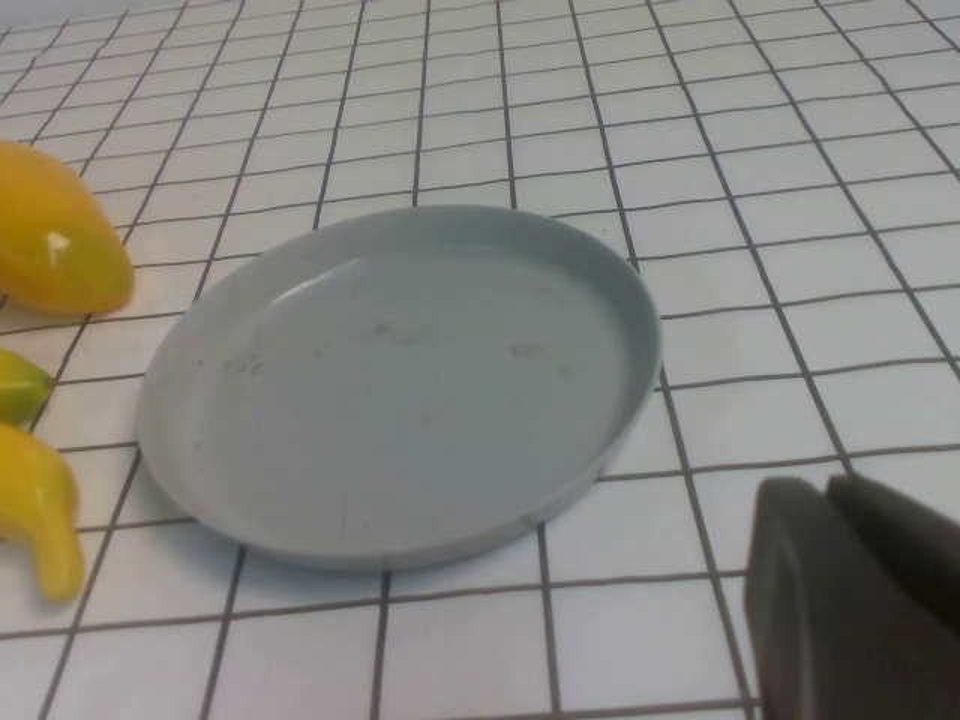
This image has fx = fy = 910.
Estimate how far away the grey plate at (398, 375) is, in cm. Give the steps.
Actual size ≈ 19.8 cm
Edge pixels: (143, 454), (658, 325)
Size in the image = √((658 - 143)² + (454 - 325)²) = 531 px
Distance from the camera = focal length · actual size / size in the image = 910 · 19.8 / 531 = 33.9 cm
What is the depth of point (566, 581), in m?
0.29
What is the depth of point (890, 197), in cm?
43.1
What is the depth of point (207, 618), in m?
0.30
